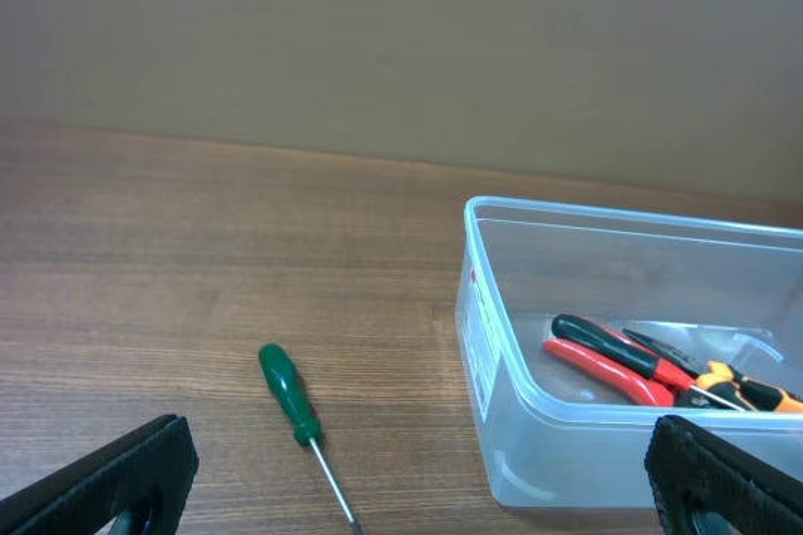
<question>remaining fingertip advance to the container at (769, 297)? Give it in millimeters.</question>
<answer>279 mm</answer>
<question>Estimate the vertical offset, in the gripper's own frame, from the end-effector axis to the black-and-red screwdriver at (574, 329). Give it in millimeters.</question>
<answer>down 122 mm</answer>
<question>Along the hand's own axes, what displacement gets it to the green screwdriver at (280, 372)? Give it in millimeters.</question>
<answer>left 87 mm, down 112 mm and forward 163 mm</answer>
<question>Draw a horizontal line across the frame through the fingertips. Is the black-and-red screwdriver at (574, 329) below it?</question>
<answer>nope</answer>
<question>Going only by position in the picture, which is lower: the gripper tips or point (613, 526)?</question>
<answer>point (613, 526)</answer>
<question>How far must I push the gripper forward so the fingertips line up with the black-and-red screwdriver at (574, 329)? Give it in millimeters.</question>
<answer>227 mm</answer>
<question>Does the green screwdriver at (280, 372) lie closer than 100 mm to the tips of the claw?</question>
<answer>nope</answer>
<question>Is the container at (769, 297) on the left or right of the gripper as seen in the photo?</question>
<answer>right</answer>
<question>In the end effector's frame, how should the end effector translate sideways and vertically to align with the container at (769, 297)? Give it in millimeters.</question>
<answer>right 288 mm and down 126 mm</answer>
